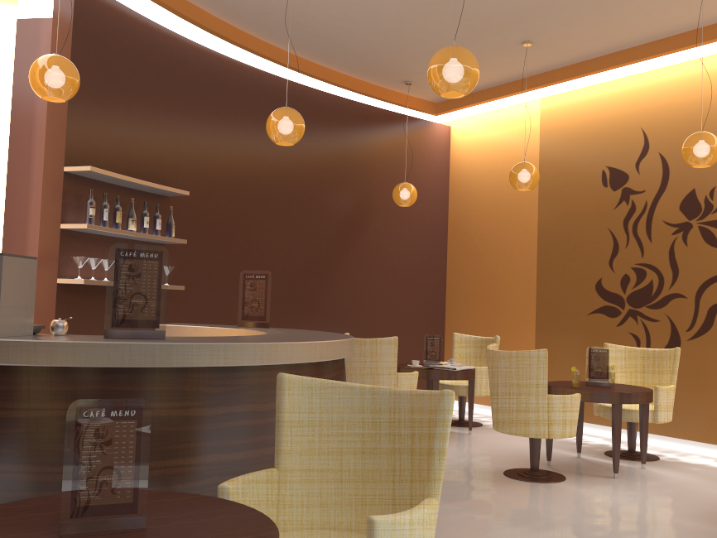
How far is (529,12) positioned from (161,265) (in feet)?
15.7

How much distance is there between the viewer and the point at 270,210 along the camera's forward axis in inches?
315

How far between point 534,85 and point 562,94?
0.44m

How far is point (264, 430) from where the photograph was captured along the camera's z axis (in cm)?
335

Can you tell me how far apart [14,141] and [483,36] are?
4544mm

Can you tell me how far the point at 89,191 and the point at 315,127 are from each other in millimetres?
3243

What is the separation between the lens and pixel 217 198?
24.3ft

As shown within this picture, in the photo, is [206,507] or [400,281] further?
[400,281]

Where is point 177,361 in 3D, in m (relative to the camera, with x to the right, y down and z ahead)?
(-0.74, 0.38, 3.02)

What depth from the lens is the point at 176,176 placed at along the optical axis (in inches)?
273

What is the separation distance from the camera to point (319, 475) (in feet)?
8.90

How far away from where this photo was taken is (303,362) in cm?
348

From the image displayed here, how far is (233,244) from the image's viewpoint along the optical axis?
759 cm

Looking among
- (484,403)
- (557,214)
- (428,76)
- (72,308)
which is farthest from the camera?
(484,403)

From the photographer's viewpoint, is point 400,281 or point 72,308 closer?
point 72,308

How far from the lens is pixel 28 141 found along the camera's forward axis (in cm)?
660

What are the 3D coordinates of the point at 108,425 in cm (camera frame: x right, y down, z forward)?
(-64, 40, 188)

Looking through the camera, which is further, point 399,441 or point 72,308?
point 72,308

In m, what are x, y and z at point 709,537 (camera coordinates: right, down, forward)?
(2.06, 1.58, 4.33)

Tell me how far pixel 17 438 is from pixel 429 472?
1637 millimetres

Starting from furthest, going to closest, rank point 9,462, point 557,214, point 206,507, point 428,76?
point 557,214 > point 428,76 > point 9,462 > point 206,507

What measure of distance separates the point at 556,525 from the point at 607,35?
15.8 ft

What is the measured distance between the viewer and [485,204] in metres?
9.47
